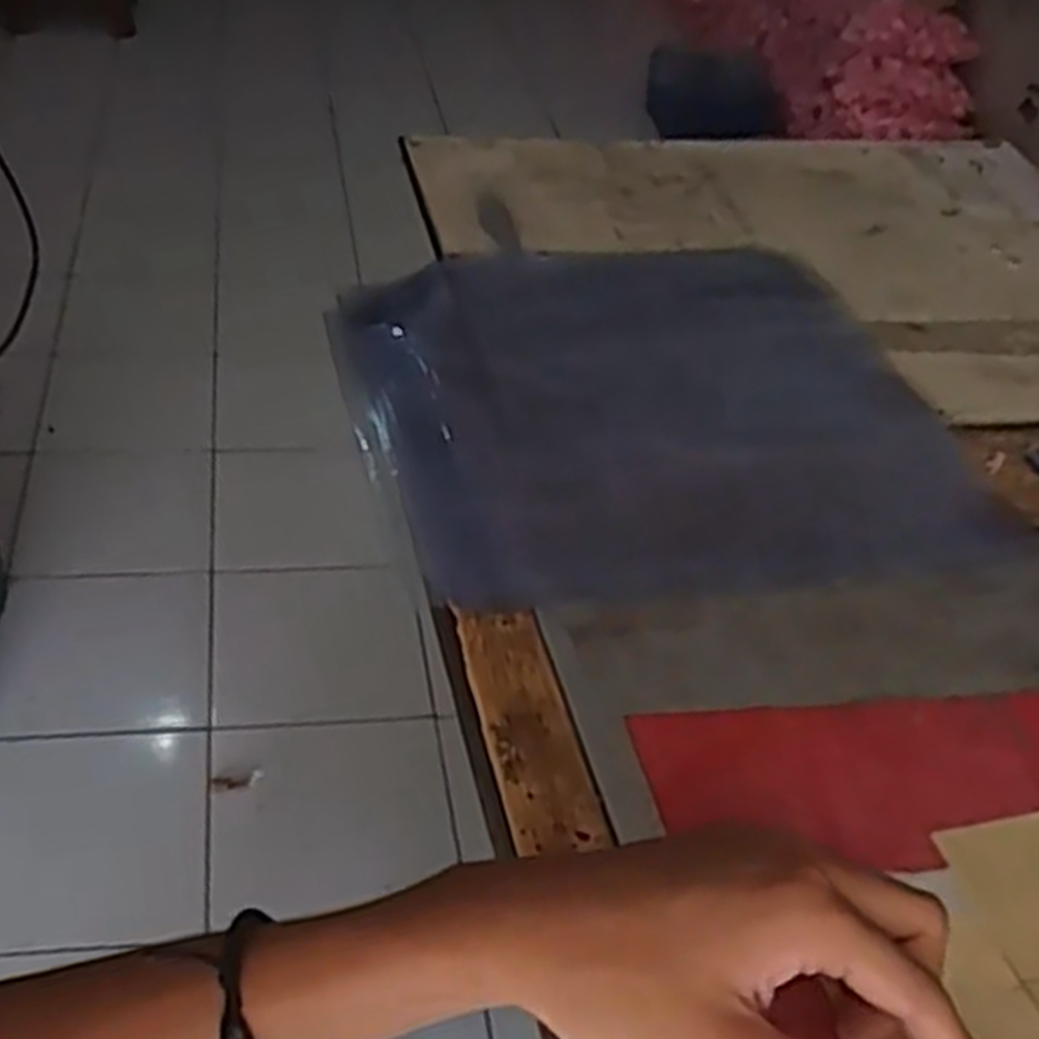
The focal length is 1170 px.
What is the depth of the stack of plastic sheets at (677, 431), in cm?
60.0
